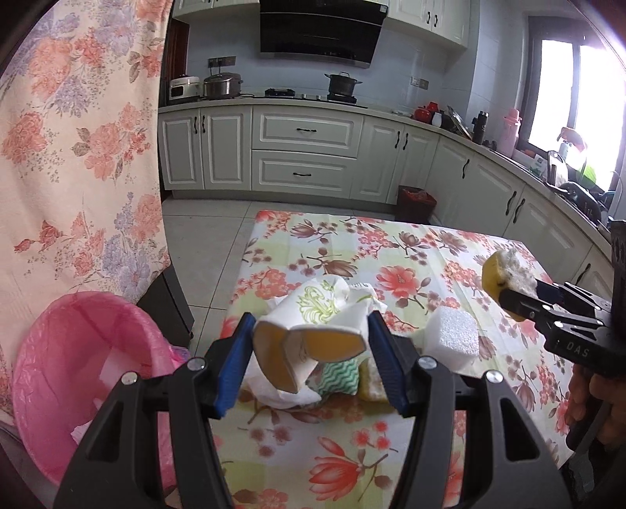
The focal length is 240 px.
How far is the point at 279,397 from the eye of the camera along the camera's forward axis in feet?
0.639

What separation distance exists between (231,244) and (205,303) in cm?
45.2

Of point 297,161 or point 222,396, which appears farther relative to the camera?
point 297,161

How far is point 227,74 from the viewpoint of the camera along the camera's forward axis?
131.6cm

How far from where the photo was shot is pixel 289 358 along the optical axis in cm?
10.8

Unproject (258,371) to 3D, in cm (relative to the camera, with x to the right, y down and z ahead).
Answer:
(-5.0, 10.5, 20.2)

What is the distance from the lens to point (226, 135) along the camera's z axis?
1452mm

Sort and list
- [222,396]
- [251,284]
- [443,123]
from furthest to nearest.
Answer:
1. [443,123]
2. [251,284]
3. [222,396]

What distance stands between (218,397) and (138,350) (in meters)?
0.276

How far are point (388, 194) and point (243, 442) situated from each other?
1840 mm

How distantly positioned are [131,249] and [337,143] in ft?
4.737

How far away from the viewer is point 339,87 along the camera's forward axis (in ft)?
4.732

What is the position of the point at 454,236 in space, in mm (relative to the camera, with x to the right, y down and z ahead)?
(351, -52, 517)

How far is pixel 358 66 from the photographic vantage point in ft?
5.037

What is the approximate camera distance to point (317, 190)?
1.742 m

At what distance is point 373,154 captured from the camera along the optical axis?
156.4cm

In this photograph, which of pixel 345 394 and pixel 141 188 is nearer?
pixel 345 394

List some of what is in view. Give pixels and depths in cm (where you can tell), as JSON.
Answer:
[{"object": "foam block", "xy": [452, 337], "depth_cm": 23.7}, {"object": "crushed paper cup", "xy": [313, 333], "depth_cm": 10.0}, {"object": "lined bin", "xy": [78, 372]}]
